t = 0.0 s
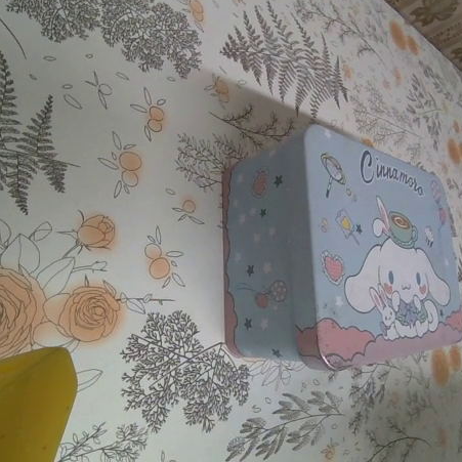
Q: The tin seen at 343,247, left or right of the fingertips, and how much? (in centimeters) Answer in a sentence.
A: The side offset from the fingertips to the tin seen at 343,247 works out to 4.0 centimeters right.
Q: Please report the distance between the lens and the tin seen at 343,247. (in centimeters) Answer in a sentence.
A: The camera's distance to the tin seen at 343,247 comes out to 21.3 centimeters.
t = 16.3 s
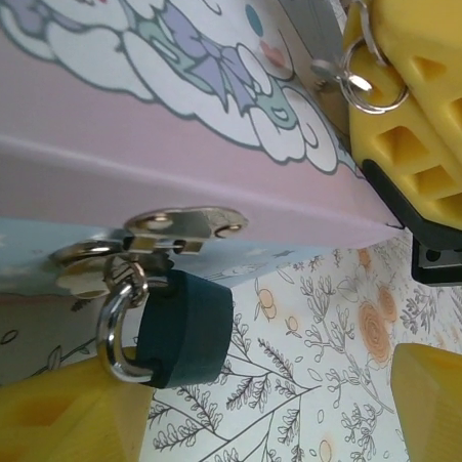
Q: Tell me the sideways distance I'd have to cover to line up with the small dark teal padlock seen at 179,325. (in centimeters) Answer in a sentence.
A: Lining my fingers up with the small dark teal padlock seen at 179,325 takes a sideways move of 1.9 centimeters left.
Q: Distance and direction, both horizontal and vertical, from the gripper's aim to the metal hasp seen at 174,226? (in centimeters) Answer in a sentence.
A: Aiming the tool tip at the metal hasp seen at 174,226 without moving forward requires 1.6 centimeters left and 4.4 centimeters up.
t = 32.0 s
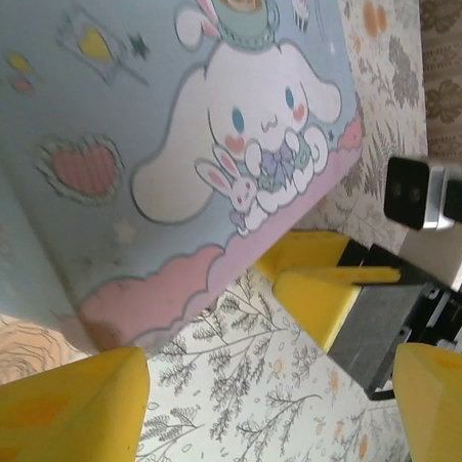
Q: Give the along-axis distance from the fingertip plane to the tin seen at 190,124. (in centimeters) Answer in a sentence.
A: To be level with the tin seen at 190,124, the gripper must still advance 4.2 centimeters.
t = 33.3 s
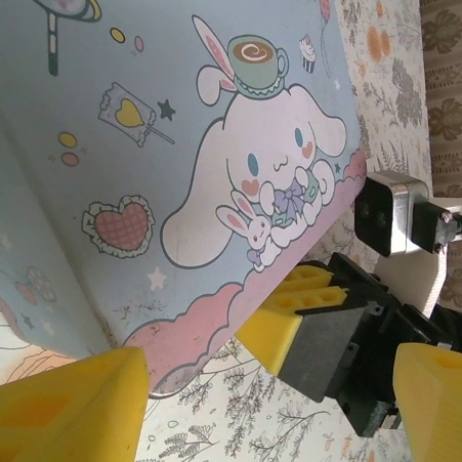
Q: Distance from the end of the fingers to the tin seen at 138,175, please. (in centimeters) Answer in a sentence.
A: The straight-line distance between the gripper tips and the tin seen at 138,175 is 5.7 centimeters.
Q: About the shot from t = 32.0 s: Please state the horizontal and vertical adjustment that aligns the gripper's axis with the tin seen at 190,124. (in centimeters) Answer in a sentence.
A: To aim the arm at the tin seen at 190,124, jog it 2.3 centimeters left and 4.6 centimeters up.
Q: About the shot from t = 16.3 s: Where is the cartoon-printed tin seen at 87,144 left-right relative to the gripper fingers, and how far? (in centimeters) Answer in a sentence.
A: In the left-right direction, the cartoon-printed tin seen at 87,144 is displaced from the claw by 2.0 centimeters left.
